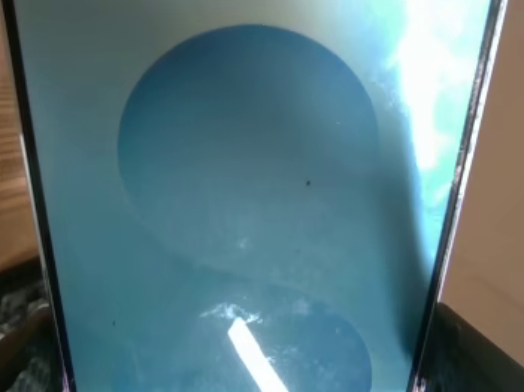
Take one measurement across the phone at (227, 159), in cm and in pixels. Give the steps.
Actual size: about 7.0 cm
Endpoints: (26, 159), (469, 159)
Size in pixels = 469 - 26 = 443 px
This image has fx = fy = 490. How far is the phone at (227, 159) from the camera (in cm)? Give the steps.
Depth = focal length * actual size / size in pixels = 490 * 7.0 / 443 = 7.7 cm
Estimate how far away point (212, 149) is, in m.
0.076
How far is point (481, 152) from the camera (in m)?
0.778
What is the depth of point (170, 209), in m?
0.078
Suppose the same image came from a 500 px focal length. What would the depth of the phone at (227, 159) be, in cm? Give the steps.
Depth = focal length * actual size / size in pixels = 500 * 7.0 / 443 = 7.9 cm
